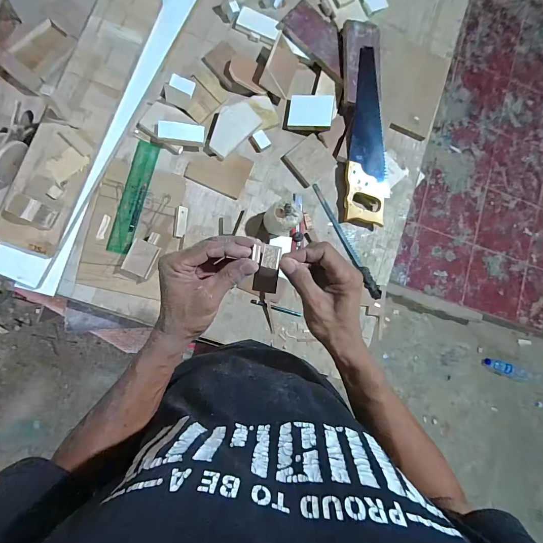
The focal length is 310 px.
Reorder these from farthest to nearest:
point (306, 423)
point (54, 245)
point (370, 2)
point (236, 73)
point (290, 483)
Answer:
1. point (370, 2)
2. point (236, 73)
3. point (54, 245)
4. point (306, 423)
5. point (290, 483)

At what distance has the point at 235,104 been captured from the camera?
694 millimetres

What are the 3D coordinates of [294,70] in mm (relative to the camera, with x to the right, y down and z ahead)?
(57, -492, 756)

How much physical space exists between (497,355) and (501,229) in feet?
2.052

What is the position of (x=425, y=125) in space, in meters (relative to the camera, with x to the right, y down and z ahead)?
(0.391, -0.369, 0.784)

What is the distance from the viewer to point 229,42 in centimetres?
73.6

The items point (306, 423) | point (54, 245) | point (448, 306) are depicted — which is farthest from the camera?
point (448, 306)

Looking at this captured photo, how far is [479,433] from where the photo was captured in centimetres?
152.4

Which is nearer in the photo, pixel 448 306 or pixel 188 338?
pixel 188 338

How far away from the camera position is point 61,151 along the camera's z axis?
0.602 metres

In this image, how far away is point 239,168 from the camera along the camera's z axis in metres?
0.710

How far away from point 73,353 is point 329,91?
133.5 cm

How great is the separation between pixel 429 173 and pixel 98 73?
136.3 centimetres

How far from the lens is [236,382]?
1.209 ft

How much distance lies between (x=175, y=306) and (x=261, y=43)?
2.394 ft

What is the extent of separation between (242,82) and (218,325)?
551 millimetres

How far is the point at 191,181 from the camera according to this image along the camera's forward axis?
695 mm

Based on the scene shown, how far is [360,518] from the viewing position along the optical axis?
205mm

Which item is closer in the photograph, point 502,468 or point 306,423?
point 306,423

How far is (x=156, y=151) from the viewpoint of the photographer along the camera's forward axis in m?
0.684

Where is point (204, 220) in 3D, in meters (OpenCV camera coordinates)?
(-0.152, -0.115, 0.695)

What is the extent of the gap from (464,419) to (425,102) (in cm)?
147.6

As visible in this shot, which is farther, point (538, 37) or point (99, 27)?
point (538, 37)
